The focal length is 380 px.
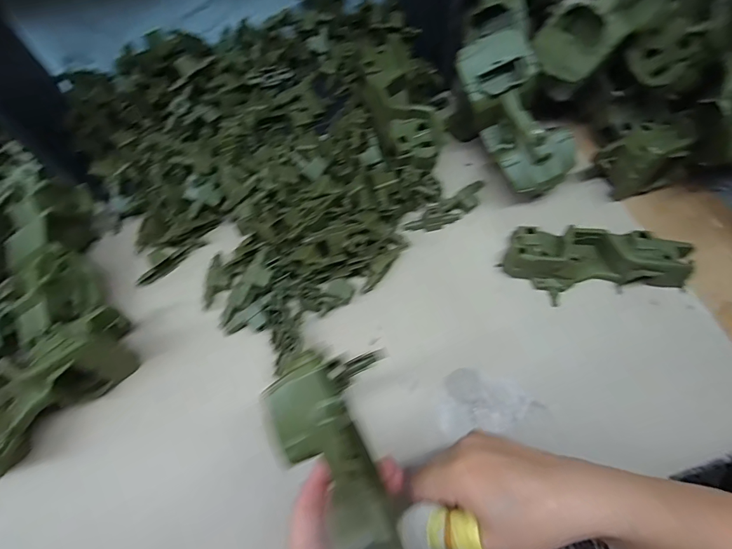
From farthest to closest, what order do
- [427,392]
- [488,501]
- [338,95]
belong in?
[338,95] → [427,392] → [488,501]

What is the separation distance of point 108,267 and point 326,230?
28.1cm

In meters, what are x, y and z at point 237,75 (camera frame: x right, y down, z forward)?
(-0.173, -0.267, 0.515)

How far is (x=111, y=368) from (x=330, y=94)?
17.00 inches

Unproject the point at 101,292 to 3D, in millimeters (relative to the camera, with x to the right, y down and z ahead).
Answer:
(-285, 20, 414)

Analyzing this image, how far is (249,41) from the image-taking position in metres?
0.529

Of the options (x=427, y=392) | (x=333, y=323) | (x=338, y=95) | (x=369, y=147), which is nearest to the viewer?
(x=427, y=392)

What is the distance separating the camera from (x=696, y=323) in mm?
382

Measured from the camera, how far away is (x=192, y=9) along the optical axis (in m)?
0.500

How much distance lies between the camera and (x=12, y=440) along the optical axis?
0.334 meters

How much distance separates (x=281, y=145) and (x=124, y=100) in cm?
21.5

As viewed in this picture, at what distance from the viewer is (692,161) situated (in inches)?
16.25

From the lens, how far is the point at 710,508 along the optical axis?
251 millimetres

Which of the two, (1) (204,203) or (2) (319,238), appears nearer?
(2) (319,238)

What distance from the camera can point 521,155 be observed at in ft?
1.372

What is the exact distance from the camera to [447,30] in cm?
47.9

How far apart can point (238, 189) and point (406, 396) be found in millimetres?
284

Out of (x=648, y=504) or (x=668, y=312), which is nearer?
(x=648, y=504)

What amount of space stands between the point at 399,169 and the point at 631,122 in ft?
0.892

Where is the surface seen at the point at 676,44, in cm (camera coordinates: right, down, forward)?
(30.2, -22.4, 37.3)

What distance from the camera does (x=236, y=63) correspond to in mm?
506

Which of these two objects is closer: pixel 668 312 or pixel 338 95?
pixel 668 312

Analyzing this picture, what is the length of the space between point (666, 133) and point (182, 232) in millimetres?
551
